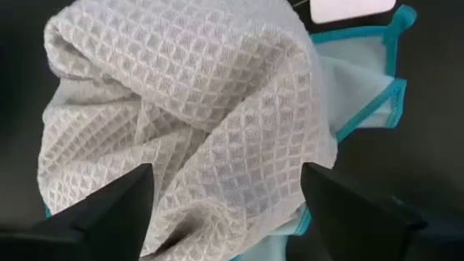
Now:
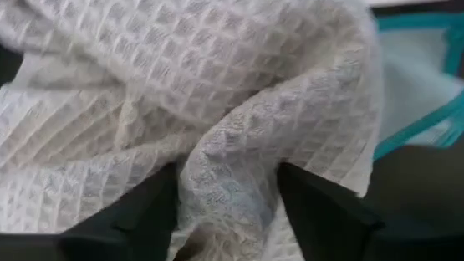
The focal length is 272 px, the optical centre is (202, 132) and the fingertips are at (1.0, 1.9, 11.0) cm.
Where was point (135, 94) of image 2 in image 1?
[148, 105]
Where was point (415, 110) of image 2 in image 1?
[360, 100]
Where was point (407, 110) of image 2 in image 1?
[354, 101]
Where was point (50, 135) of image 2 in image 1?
[86, 139]
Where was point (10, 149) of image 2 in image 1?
[56, 151]
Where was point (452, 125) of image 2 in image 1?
[392, 108]
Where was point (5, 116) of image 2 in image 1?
[54, 127]
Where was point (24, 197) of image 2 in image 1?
[69, 183]
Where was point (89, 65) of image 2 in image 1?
[113, 86]
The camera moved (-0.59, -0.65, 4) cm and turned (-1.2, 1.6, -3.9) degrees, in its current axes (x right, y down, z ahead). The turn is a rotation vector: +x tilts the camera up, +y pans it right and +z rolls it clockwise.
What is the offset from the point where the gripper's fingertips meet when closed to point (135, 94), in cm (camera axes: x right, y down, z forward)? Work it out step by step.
In image 1: (148, 105)
Lens distortion: small
Corrected for the turn = (148, 105) rotated by (1.2, -1.6, 3.9) degrees = (142, 95)
Shift in x = 142 - 135 = 7 px, too small to triangulate
Depth by eye: about 10.1 cm
Right of the camera = (x - centre x) * depth / focal length = (135 - 202) * 10.1 / 272 = -2.5 cm
Down from the camera = (y - centre y) * depth / focal length = (94 - 132) * 10.1 / 272 = -1.4 cm
From the fingertips = (right, down, depth) - fingertips = (-2.5, -1.4, 10.1) - (1.0, 1.9, 11.0) = (-3.5, -3.3, -0.9) cm
Would the fingertips close on that exact spot? no
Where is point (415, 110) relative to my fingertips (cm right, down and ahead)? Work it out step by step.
In image 1: (360, 100)
Lens distortion: small
Corrected for the turn = (360, 100) rotated by (1.2, -1.6, 3.9) degrees = (352, 105)
Shift in x = 352 - 415 = -63 px
Pixels from centre = 352 - 202 = 150 px
Depth = (focal length * move right - pixels from centre * move ahead) / shift = (272 * (-0.59) - 150 * 4) / (-63) = (-160.48 - 600) / (-63) = -760.48 / (-63) = 12.1 cm
Right of the camera: about 9.7 cm
Down from the camera: about -1.0 cm
From the fingertips = (right, down, depth) - fingertips = (9.7, -1.0, 12.1) - (1.0, 1.9, 11.0) = (8.7, -2.9, 1.1) cm
Would the fingertips close on that exact spot? no
